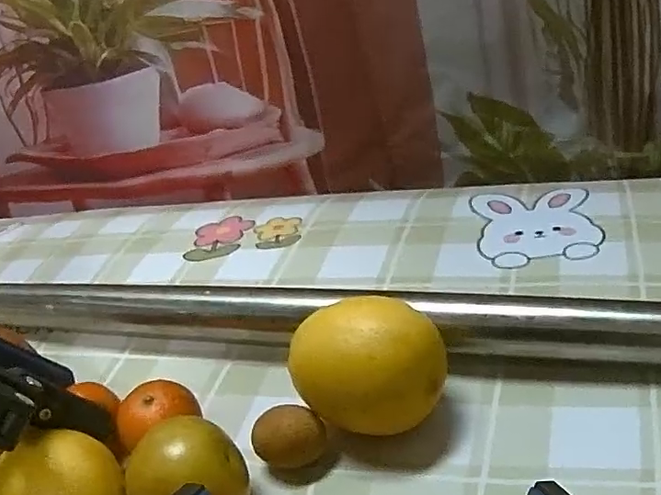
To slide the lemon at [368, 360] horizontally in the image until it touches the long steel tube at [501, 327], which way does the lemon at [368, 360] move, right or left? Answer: Right.
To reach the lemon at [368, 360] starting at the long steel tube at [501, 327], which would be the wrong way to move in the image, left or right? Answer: Right.
